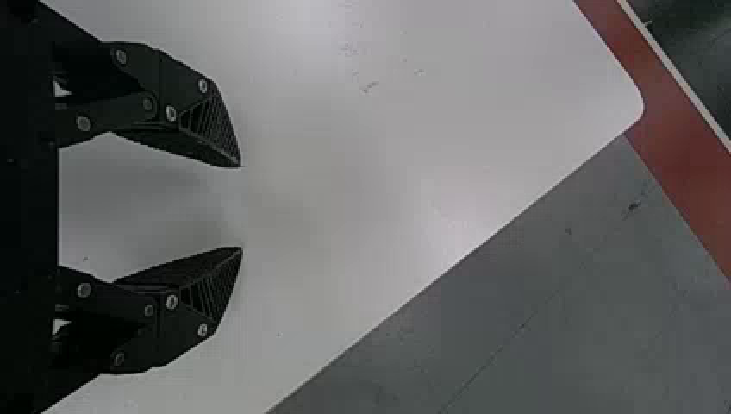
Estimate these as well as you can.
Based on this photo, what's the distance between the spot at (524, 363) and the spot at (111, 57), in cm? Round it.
It's about 133 cm.
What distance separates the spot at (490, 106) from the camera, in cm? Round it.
Approximately 31 cm.
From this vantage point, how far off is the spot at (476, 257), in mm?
About 1247 mm from the camera.
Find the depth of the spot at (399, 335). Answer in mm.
About 1059 mm from the camera.
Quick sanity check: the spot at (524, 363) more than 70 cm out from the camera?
yes
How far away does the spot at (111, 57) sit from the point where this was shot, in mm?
Maybe 120 mm.
